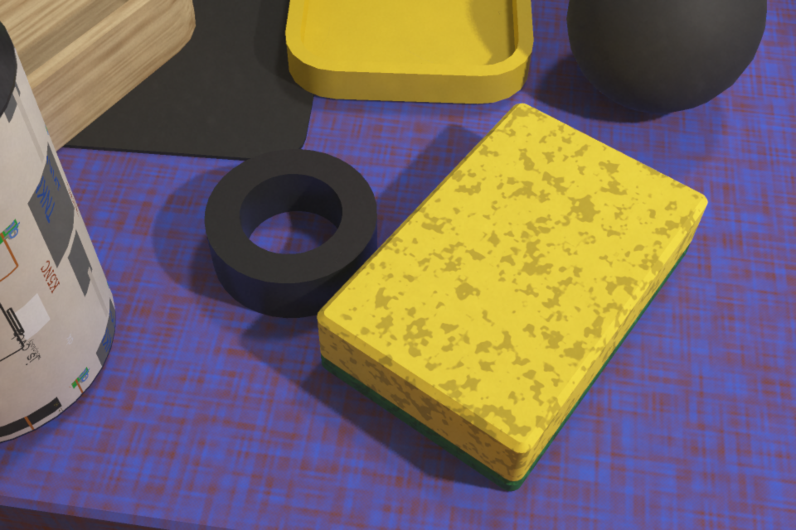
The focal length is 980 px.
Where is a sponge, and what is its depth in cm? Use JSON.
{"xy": [509, 291], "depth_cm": 27.9}
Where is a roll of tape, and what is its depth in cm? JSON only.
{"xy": [278, 195], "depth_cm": 32.2}
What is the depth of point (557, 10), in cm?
39.3
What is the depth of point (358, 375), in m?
0.282
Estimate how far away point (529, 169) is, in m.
0.306
